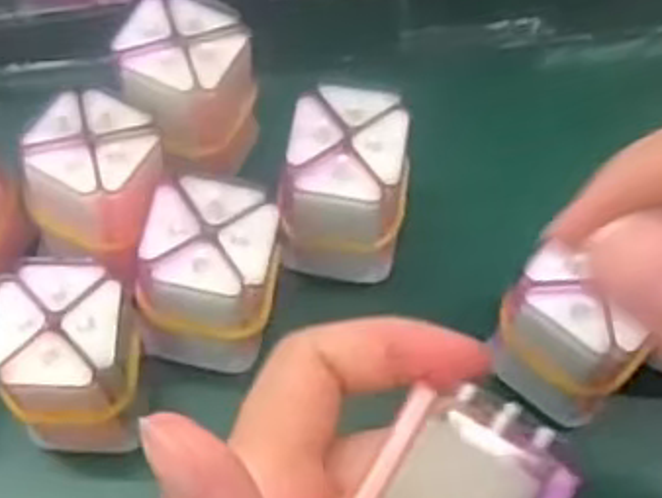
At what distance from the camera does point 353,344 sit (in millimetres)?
260

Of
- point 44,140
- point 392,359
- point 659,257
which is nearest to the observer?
point 659,257

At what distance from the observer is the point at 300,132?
0.307 meters

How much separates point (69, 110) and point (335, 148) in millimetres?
73

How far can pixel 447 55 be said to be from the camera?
394mm

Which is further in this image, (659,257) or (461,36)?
(461,36)

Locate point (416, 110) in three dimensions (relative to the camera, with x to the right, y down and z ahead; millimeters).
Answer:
(29, -49, 405)

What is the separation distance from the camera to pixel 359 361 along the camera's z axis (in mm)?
260

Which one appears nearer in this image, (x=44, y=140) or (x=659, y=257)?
(x=659, y=257)

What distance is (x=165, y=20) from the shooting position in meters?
0.319

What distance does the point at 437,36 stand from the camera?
39.0cm

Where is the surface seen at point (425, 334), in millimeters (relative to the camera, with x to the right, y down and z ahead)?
(21, 19, 262)

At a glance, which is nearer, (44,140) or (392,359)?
(392,359)

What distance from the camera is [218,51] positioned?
0.313m

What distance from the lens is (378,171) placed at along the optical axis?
11.84 inches

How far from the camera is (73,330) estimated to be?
280 mm

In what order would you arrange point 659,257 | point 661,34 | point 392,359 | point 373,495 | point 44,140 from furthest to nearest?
point 661,34 → point 44,140 → point 392,359 → point 373,495 → point 659,257

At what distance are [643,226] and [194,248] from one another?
139mm

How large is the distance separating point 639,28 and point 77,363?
0.729 feet

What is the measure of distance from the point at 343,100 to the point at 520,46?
0.344 feet

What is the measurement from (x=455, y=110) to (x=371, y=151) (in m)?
0.112

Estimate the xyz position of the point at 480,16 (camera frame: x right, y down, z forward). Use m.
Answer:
(0.050, -0.079, 0.392)

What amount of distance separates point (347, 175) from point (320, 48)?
110 millimetres
